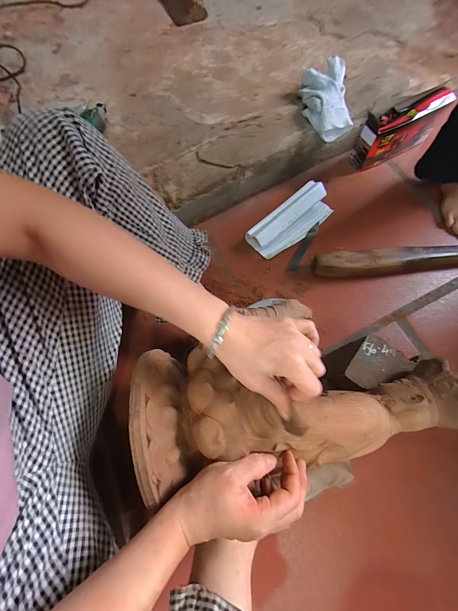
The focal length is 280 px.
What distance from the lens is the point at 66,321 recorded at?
0.339 m

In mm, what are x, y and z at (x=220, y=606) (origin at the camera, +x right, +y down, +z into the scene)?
(-9, 313, 288)

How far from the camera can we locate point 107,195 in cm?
35.7

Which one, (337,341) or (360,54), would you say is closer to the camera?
(337,341)

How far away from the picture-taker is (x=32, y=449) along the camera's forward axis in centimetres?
29.1

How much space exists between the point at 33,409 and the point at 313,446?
0.311 metres

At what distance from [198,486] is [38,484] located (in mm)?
167

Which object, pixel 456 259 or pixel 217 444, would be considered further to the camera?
pixel 456 259

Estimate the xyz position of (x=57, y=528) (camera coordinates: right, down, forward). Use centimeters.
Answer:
(-17.4, 22.7, 28.1)

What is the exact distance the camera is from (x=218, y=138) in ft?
2.066

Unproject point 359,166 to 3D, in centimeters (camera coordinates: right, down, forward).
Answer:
(33.5, -35.8, 71.2)

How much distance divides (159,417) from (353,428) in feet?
0.692

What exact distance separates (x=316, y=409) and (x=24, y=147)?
0.443 metres

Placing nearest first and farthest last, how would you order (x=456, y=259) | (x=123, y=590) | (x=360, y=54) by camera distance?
1. (x=123, y=590)
2. (x=456, y=259)
3. (x=360, y=54)

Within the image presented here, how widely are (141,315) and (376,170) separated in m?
0.691

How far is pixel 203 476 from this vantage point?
27.3 cm

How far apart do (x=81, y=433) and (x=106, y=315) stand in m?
0.156

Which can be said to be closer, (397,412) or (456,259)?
(397,412)

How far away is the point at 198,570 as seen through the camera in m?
0.316

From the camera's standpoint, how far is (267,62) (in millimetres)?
843

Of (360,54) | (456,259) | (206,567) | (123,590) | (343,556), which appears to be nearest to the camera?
(123,590)

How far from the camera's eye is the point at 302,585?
1.358 ft

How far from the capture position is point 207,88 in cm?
77.6
